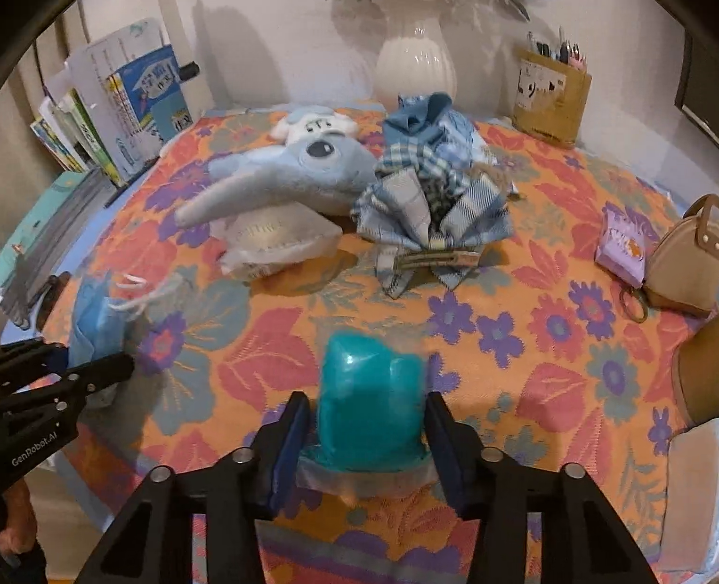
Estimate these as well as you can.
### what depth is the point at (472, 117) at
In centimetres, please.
31.2 centimetres.

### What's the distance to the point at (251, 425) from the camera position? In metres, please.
0.123 metres.

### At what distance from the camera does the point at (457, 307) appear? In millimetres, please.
153 millimetres.

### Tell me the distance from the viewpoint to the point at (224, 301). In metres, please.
0.170 metres.

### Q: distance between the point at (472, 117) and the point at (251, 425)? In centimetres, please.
40.4 centimetres.

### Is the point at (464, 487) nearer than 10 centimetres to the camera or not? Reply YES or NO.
YES.

